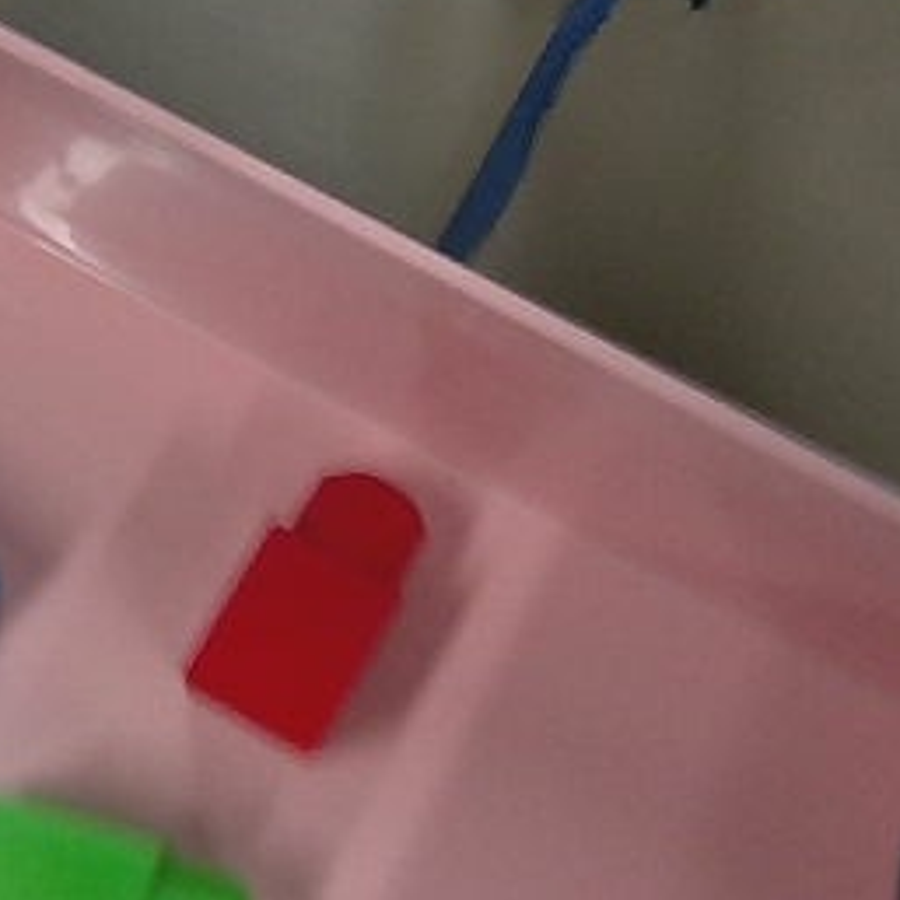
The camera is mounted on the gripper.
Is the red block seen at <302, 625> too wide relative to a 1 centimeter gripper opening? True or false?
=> True
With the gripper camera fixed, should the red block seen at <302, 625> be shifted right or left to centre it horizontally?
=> Right
